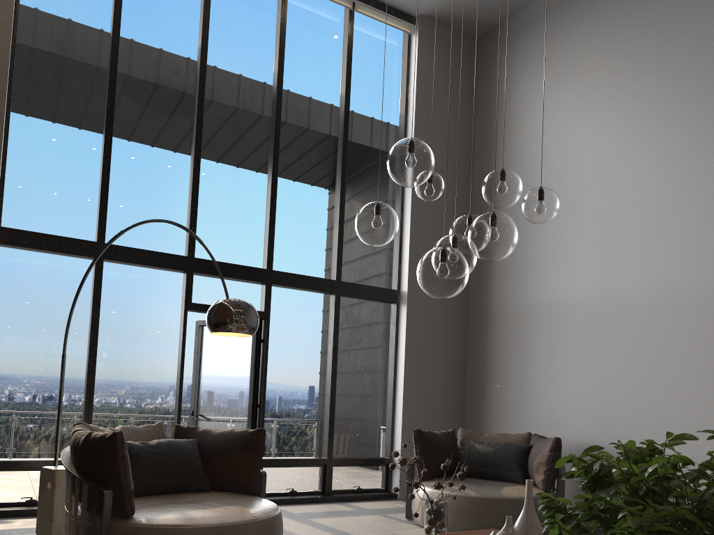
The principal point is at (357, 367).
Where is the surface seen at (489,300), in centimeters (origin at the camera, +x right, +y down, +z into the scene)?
(163, -81, 749)

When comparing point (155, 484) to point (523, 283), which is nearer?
point (155, 484)

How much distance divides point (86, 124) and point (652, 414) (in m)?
5.95

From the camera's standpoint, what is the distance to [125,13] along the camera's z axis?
605cm

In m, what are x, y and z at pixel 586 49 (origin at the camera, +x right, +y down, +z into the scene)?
(2.43, -3.37, 6.47)

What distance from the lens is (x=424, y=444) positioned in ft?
19.5

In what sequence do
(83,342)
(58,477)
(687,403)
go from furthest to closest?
1. (83,342)
2. (687,403)
3. (58,477)

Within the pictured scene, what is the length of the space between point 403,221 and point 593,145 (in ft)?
7.53

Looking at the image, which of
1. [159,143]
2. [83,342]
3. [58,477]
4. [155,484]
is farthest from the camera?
[159,143]

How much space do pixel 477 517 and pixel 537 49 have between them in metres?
5.43

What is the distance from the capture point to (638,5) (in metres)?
5.96

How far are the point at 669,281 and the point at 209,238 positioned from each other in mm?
4493

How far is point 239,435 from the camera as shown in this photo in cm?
461

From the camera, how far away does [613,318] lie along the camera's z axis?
5946 millimetres

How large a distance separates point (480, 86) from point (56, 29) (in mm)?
4970

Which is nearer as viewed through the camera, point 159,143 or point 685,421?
point 685,421

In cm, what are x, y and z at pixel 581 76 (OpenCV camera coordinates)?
(239, -310, 651)

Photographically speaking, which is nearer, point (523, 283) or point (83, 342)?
point (83, 342)

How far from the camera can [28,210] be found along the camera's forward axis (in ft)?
18.3

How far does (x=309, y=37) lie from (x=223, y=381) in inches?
162

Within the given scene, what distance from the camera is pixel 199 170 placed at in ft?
20.6

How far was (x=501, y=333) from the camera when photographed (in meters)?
7.27

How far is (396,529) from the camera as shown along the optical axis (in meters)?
5.45
